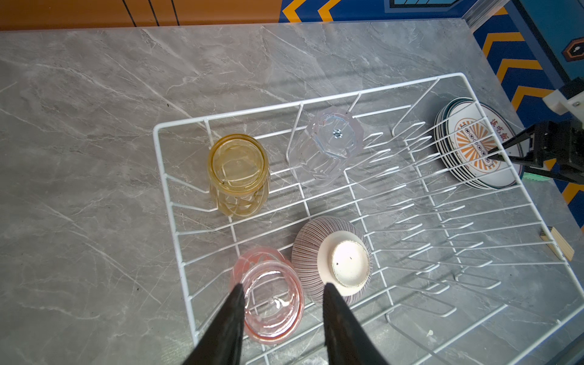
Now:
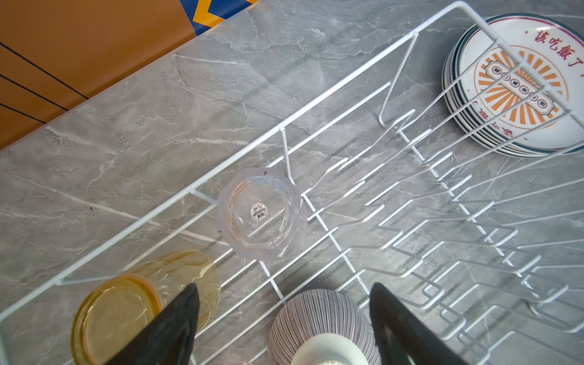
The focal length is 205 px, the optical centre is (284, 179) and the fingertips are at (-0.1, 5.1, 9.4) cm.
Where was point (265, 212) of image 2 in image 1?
[340, 135]
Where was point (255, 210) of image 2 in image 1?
[335, 131]
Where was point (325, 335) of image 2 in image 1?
[347, 232]
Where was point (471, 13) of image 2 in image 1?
[467, 83]
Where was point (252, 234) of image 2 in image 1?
[331, 141]
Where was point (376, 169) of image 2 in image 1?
[383, 158]
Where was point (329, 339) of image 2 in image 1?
[350, 234]
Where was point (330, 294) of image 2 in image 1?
[345, 220]
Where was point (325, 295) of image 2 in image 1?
[342, 219]
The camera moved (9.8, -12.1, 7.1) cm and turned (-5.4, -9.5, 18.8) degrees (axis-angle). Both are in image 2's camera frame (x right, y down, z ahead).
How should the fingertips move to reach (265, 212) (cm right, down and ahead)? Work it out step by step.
Same point in image 1: (340, 135)
Lens distortion: small
Without the rotation = (340, 135) rotated by (5.4, 9.5, -18.8) degrees = (358, 88)
Shift in y = 88 - 212 = -124 px
Pixels from centre = 88 - 179 = -91 px
Depth = (focal length × move down - pixels from centre × move ahead) / shift = (205 × (-12.1) - (-91) × 7.1) / (-124) = (-2480.5 - (-646.1)) / (-124) = -1834.4 / (-124) = 14.8 cm
Right of the camera = (x - centre x) × depth / focal length = (265 - 284) × 14.8 / 205 = -1.4 cm
Down from the camera = (y - centre y) × depth / focal length = (212 - 179) × 14.8 / 205 = 2.4 cm
From the fingertips = (right, down, depth) - fingertips = (-1.4, 2.4, 14.8) - (-0.1, 5.1, 9.4) = (-1.3, -2.7, 5.4) cm
Between the fingers? no
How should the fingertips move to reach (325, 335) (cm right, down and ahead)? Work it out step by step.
Same point in image 1: (347, 232)
Lens distortion: small
Without the rotation = (347, 232) rotated by (5.4, 9.5, -18.8) degrees = (396, 185)
Shift in y = 185 - 335 = -150 px
Pixels from centre = 185 - 179 = 6 px
Depth = (focal length × move down - pixels from centre × move ahead) / shift = (205 × (-12.1) - 6 × 7.1) / (-150) = (-2480.5 - 42.6) / (-150) = -2523.1 / (-150) = 16.8 cm
Right of the camera ≈ 3.4 cm
Down from the camera ≈ 12.0 cm
From the fingertips = (right, down, depth) - fingertips = (3.4, 12.0, 16.8) - (-0.1, 5.1, 9.4) = (3.5, 6.9, 7.4) cm
Between the fingers? no
